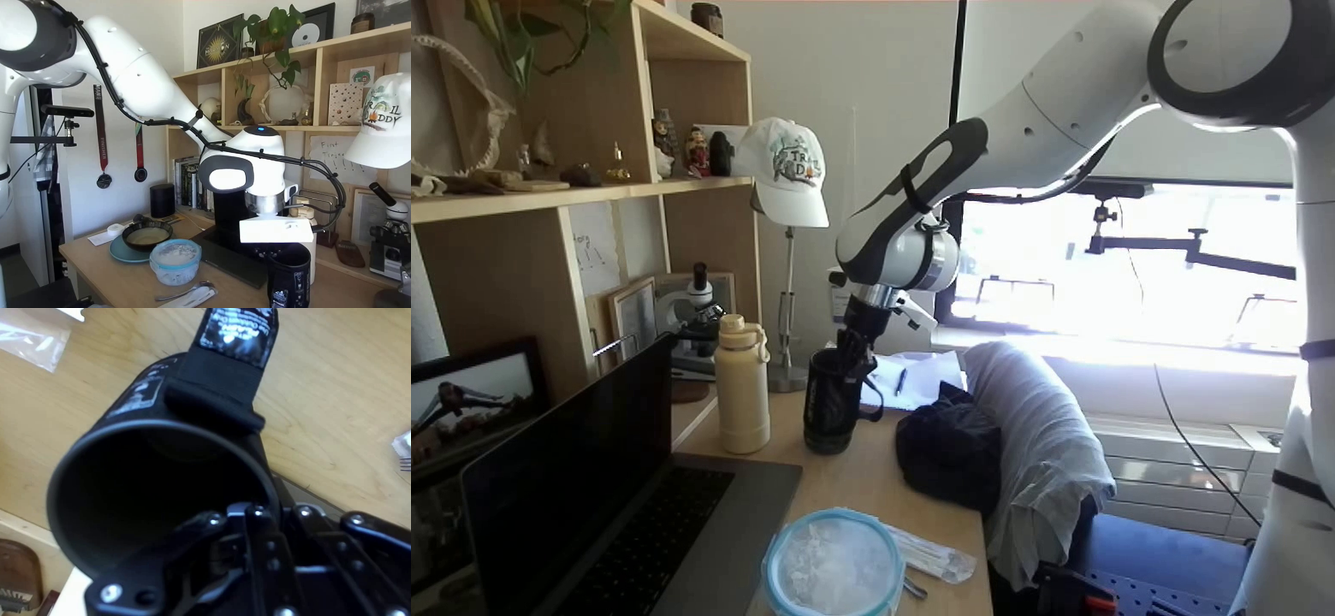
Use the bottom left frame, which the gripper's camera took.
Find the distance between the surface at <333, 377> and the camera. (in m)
0.274

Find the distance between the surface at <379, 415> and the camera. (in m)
0.289

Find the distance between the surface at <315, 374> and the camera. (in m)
0.274

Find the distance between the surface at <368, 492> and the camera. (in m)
0.338

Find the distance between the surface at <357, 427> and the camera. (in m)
0.297

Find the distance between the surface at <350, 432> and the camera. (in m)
0.301

